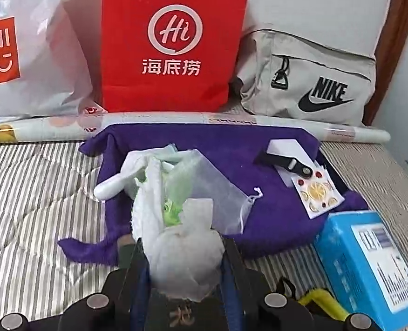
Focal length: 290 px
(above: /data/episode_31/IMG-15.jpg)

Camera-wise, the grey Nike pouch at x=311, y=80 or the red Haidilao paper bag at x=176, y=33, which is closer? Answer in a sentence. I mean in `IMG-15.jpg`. Of the grey Nike pouch at x=311, y=80 and the red Haidilao paper bag at x=176, y=33, the shallower in depth is the red Haidilao paper bag.
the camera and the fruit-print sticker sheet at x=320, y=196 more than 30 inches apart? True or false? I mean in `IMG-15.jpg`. false
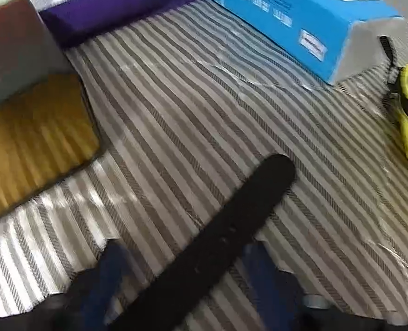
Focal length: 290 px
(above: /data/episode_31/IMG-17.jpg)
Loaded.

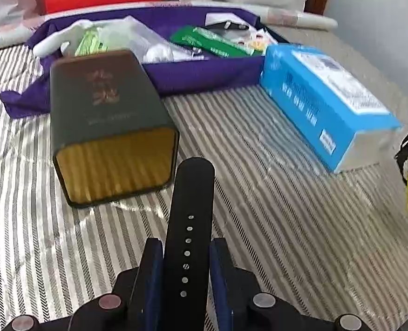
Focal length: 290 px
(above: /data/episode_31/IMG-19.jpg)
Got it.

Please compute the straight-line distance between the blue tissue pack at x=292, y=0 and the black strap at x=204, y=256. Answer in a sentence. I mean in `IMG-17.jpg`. The Euclidean distance from the blue tissue pack at x=292, y=0 to the black strap at x=204, y=256 measures 6.6 inches.
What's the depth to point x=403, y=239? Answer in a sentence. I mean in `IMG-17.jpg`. Looking through the camera, point x=403, y=239 is about 5.1 inches away.
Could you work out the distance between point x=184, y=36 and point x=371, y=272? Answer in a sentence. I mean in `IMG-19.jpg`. Measured point to point, point x=184, y=36 and point x=371, y=272 are 14.7 inches apart.
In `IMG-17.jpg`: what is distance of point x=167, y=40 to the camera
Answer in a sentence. The z-distance from the camera to point x=167, y=40 is 8.1 inches.
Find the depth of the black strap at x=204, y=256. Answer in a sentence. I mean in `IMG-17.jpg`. The estimated depth of the black strap at x=204, y=256 from the camera is 4.7 inches.
